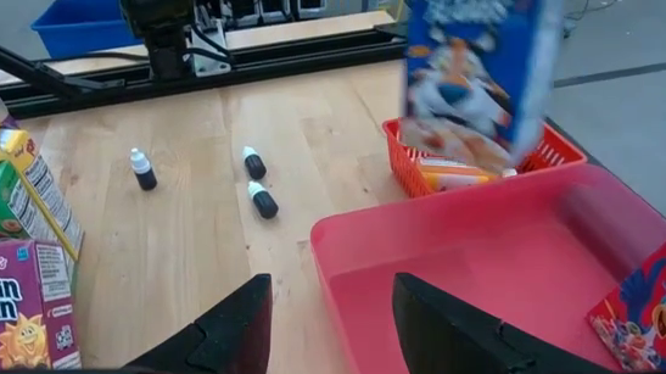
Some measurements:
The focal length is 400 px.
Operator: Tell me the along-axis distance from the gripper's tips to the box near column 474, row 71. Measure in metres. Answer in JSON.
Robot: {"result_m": 0.13}
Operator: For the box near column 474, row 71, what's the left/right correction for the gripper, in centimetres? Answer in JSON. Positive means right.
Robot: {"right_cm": 9}
